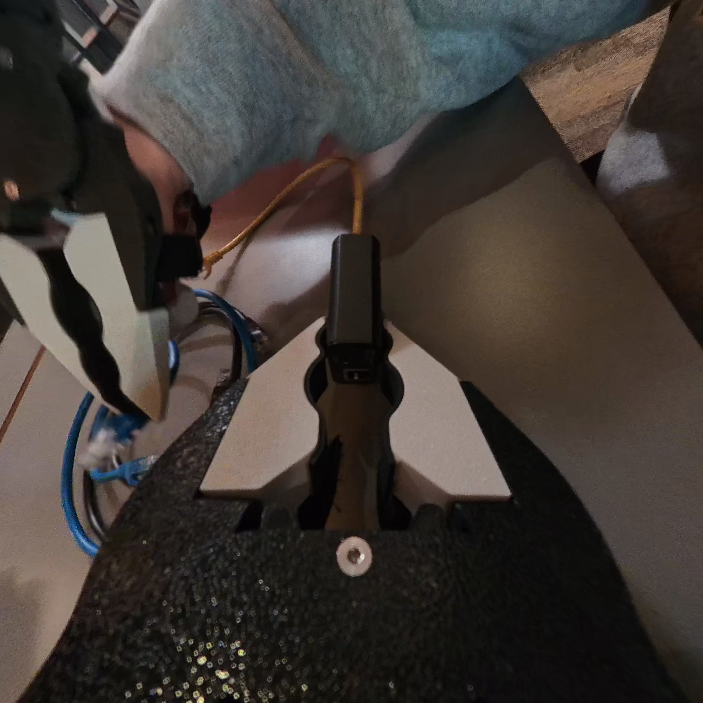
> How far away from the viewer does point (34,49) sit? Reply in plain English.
About 10.0 cm.
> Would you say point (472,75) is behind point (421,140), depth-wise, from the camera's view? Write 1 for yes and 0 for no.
0
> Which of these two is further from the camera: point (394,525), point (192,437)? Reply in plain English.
My answer is point (394,525).
